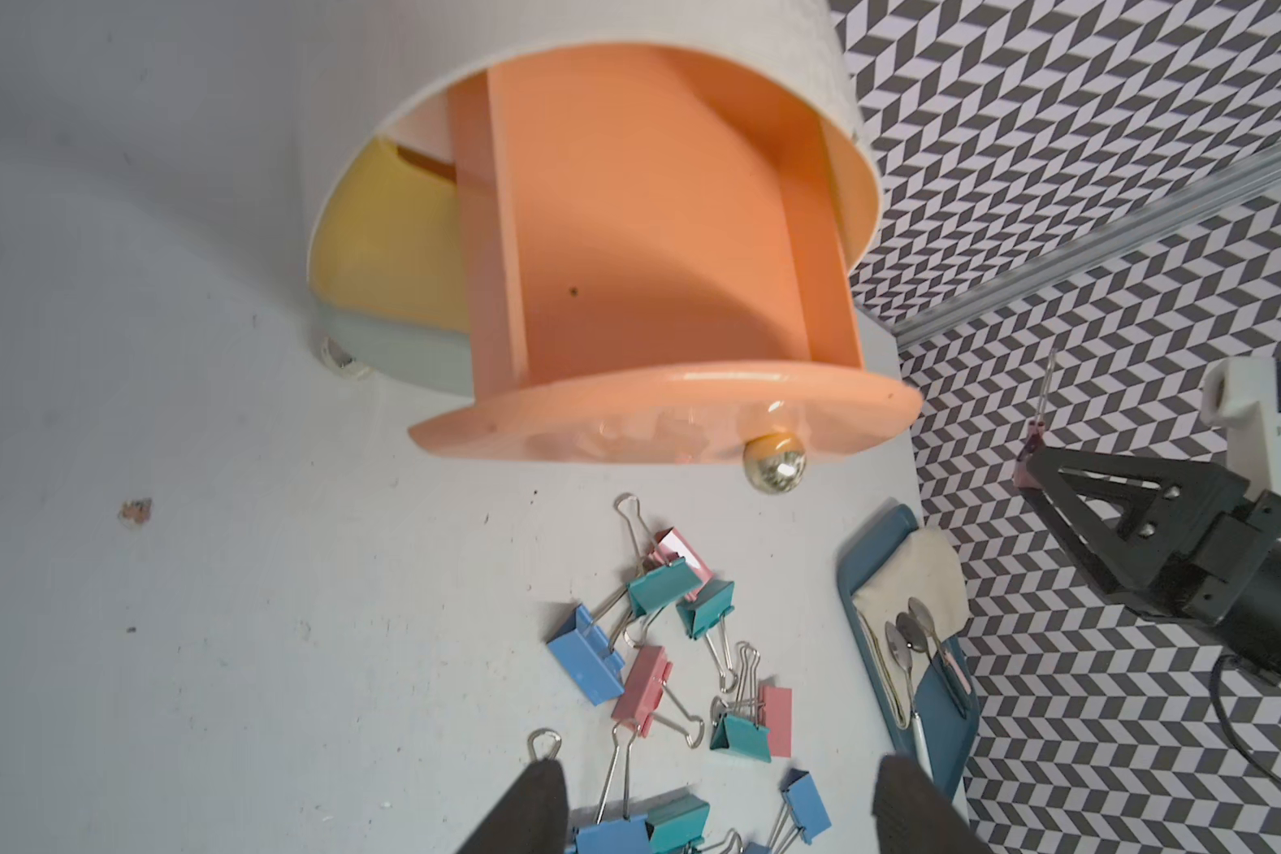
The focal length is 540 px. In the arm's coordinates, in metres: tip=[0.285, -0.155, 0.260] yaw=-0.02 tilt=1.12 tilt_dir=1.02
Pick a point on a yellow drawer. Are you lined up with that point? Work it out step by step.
Yellow drawer: pixel (383, 249)
Where the gripper would land if it went straight down: (311, 736)
Offset right in the image: about -0.047 m, ignoring height (the point only appears right of the landing spot because of the viewpoint)
Offset up in the image: about 0.146 m
Image right, in the arm's axes = (cos(yaw), sin(yaw)) = (cos(-0.02), sin(-0.02)) = (1.000, -0.020)
Image up, in the arm's axes = (-sin(yaw), cos(yaw)) = (0.020, 1.000)
Move = offset right * image right + offset up * image up = -0.047 * (1.000, -0.020) + 0.146 * (0.020, 1.000) = (-0.044, 0.147) m
New position = tip + move = (0.285, -0.155) + (-0.044, 0.147) = (0.241, -0.008) m
Distance to move = sqrt((-0.044)^2 + 0.147^2) = 0.153 m
Lined up (within 0.02 m)? 0.153 >= 0.02, so no
